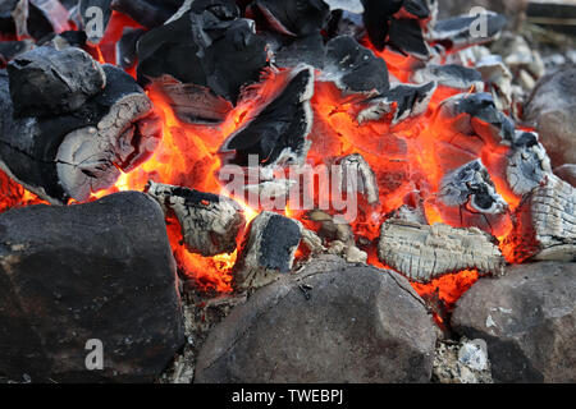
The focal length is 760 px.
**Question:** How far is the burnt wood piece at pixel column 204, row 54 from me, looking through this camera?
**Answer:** about 68 centimeters

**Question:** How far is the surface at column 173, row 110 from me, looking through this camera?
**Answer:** about 72 centimeters

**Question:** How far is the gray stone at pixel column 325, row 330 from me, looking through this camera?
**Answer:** about 60 centimeters

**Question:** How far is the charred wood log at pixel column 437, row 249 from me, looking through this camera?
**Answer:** about 68 centimeters

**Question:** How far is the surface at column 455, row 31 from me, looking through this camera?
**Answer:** about 87 centimeters

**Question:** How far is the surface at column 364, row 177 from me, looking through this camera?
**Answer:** about 72 centimeters

